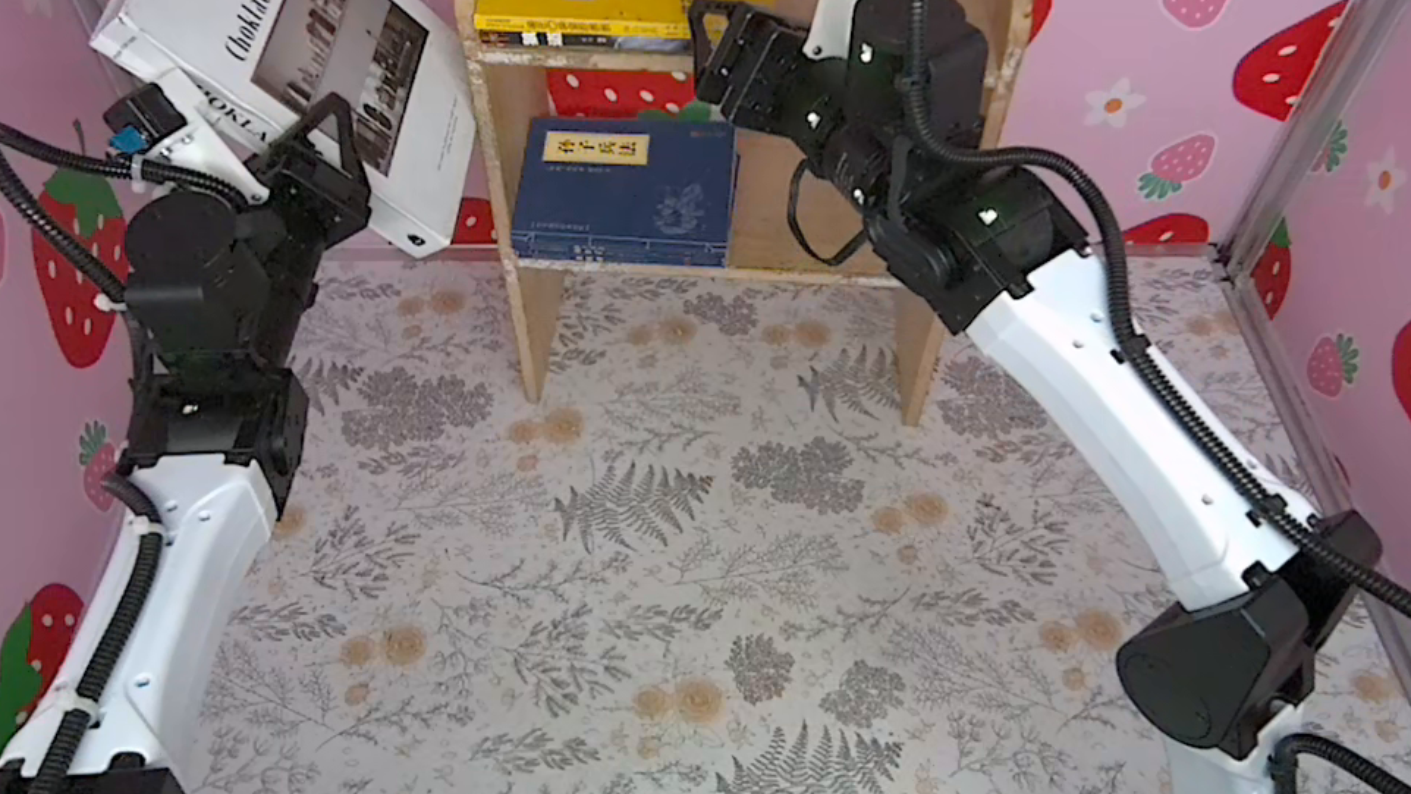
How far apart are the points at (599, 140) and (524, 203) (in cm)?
9.0
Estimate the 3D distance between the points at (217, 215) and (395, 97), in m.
0.239
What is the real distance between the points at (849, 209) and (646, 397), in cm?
53.8
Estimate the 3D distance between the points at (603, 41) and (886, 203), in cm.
29.1
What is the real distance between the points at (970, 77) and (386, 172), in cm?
40.8
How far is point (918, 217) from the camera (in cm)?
56.1
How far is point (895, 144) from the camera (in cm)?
55.5
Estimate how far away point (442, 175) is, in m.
0.792
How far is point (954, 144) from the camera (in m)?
0.563
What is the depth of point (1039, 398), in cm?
55.8
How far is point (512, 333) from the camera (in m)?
1.019
